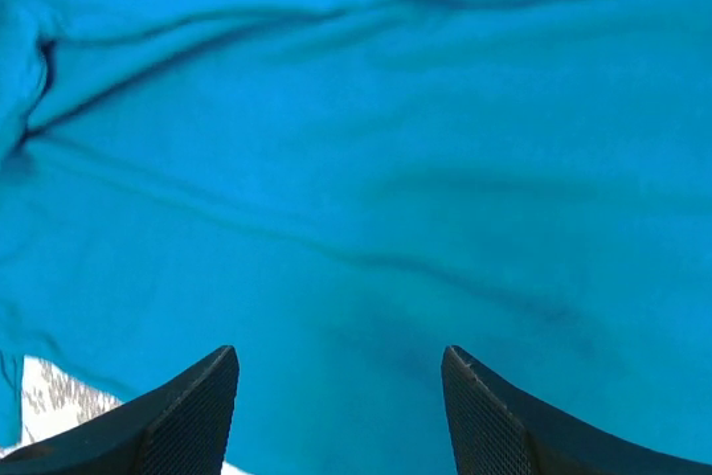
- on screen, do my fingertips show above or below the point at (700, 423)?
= above
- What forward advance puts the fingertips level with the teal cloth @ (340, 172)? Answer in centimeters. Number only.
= 8.6
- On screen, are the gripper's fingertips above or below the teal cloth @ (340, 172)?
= below
